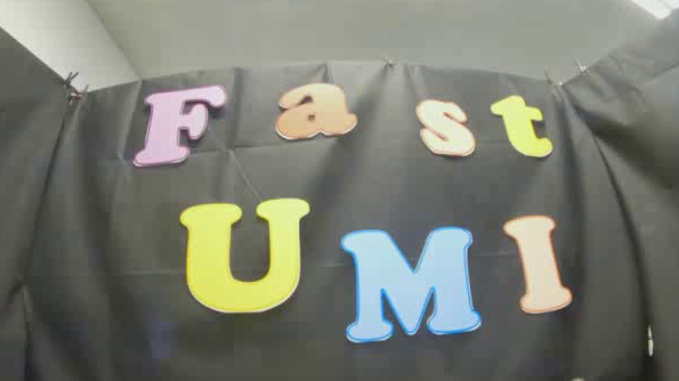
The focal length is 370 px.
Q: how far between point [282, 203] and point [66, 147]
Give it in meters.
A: 0.826 m
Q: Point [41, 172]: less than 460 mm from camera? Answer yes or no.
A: No
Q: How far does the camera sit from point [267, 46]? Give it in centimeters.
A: 246.9 cm
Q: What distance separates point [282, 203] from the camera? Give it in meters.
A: 0.997 m
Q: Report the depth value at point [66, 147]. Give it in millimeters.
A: 1023 mm
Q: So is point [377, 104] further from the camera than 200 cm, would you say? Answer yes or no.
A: No
